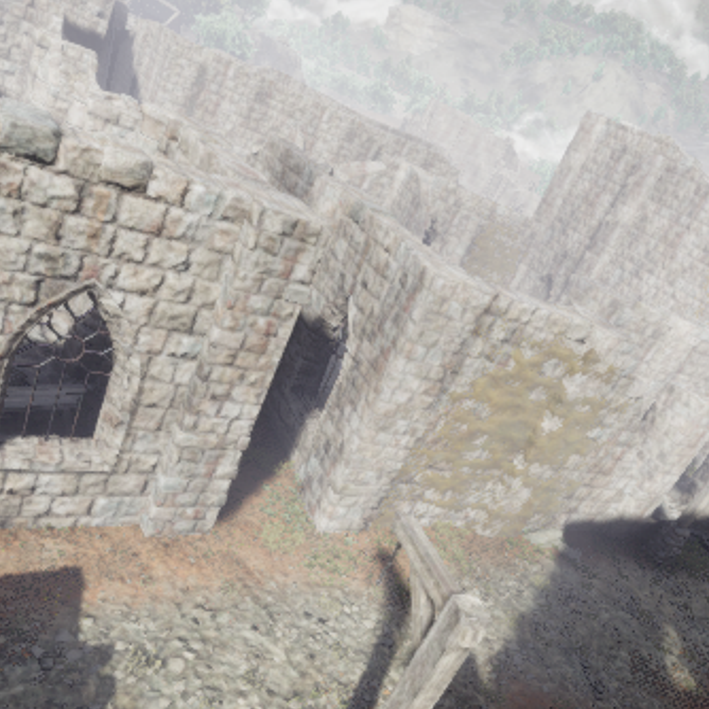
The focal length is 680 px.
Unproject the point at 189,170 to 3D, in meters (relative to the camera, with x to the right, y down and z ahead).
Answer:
(-2.36, -2.59, 10.26)

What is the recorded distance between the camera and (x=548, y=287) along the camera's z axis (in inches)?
1492

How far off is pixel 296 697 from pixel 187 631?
204cm

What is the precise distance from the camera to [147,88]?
33170 millimetres

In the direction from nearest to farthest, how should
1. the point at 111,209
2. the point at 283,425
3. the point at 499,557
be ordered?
the point at 111,209, the point at 499,557, the point at 283,425

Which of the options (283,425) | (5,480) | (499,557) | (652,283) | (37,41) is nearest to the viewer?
(5,480)

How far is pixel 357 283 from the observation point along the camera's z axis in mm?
15520

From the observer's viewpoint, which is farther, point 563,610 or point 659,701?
point 563,610

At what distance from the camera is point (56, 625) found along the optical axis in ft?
32.0

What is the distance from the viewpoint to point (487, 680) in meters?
11.9

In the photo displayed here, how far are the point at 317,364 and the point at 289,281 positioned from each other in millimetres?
6297

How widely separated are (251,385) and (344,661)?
5.00 m

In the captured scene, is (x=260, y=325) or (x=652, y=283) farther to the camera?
(x=652, y=283)

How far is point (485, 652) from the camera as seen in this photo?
41.6 feet

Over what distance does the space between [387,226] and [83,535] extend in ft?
28.4

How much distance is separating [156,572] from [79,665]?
2.39m

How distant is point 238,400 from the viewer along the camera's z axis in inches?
461

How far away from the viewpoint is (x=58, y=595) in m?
10.2

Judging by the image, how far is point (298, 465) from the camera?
16.4 meters

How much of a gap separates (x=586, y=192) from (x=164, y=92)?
21320mm

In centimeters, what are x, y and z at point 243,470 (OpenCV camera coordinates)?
(-257, 273, 1564)

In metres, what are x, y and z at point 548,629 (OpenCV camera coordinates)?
(4.26, 6.03, 14.15)

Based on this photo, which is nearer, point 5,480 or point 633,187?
point 5,480
